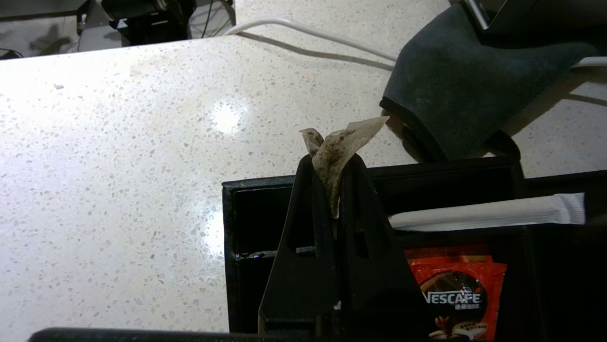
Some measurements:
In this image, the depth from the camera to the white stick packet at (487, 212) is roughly 164 mm.
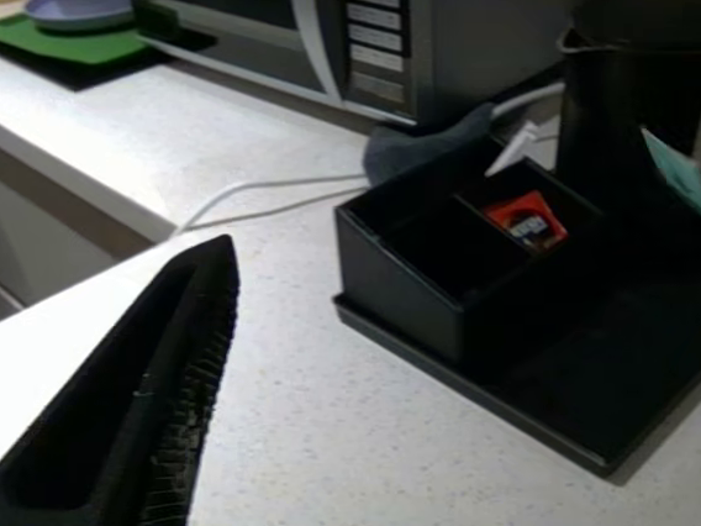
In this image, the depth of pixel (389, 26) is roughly 730 mm.
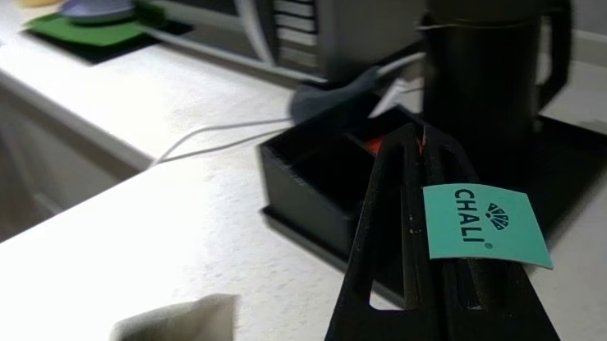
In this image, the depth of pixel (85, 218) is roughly 591 mm.
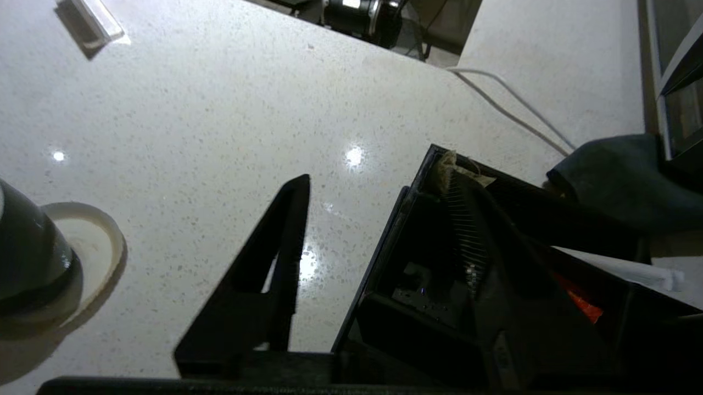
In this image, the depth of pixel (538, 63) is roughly 448 mm.
